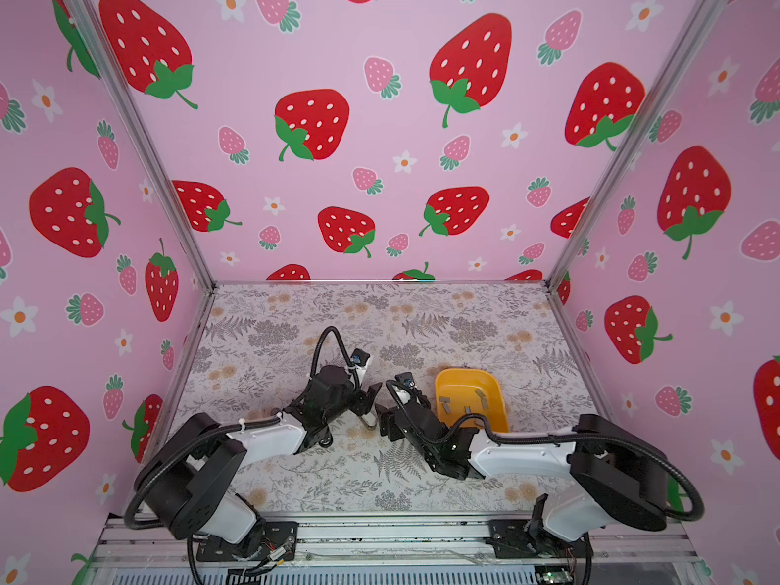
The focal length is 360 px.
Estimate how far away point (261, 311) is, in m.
1.160
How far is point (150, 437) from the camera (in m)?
0.943
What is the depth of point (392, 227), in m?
1.113
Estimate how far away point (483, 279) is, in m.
1.265
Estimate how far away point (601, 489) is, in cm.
44.2
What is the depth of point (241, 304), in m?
1.179
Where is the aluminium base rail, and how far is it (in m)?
(444, 553), 0.743 m
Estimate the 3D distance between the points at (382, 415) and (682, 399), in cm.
63.6
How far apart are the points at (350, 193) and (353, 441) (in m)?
0.669
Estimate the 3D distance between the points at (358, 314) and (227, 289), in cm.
45.8
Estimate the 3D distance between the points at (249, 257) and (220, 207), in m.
0.191
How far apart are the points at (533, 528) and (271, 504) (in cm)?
53.6
